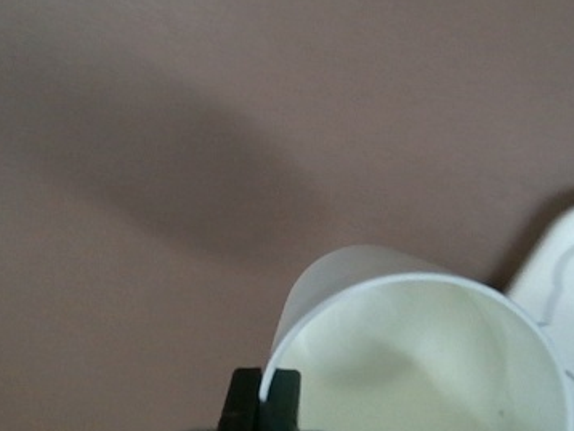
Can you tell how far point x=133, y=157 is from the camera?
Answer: 316 mm
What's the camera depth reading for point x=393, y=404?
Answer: 218 mm
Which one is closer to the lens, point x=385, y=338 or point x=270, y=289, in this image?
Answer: point x=385, y=338
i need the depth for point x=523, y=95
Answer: 297 mm
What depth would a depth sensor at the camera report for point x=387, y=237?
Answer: 316 mm
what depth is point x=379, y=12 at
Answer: 293 mm
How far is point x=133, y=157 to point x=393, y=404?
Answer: 178 mm
